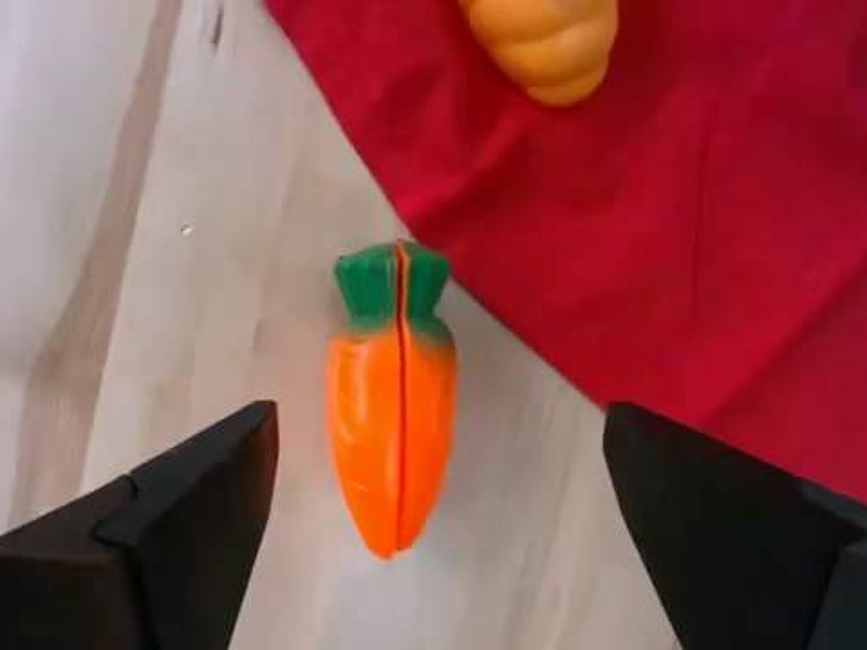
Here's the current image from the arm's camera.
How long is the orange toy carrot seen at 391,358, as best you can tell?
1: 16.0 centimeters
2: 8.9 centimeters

2

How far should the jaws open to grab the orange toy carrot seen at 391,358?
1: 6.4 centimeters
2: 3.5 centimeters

2

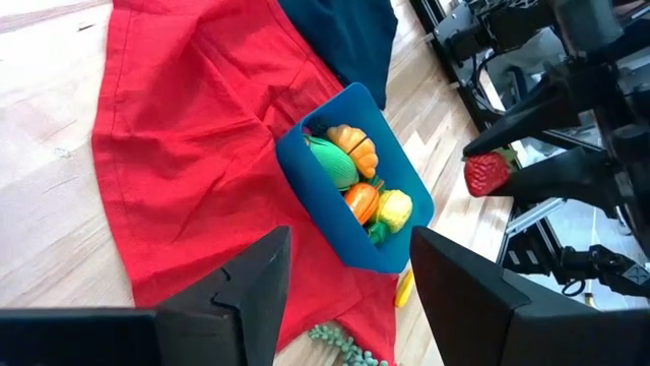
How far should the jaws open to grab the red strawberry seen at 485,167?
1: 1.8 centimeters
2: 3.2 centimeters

2

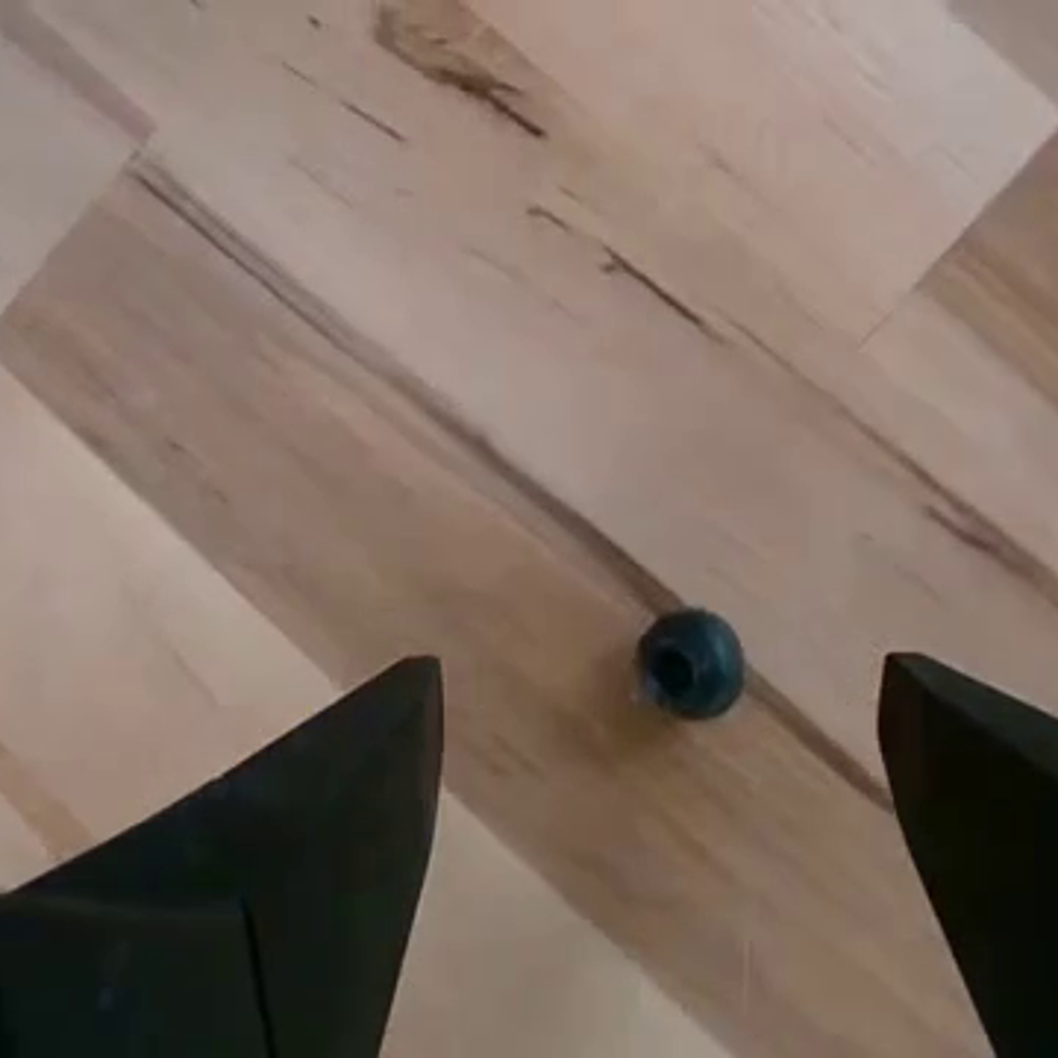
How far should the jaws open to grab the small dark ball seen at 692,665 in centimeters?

1.4 centimeters

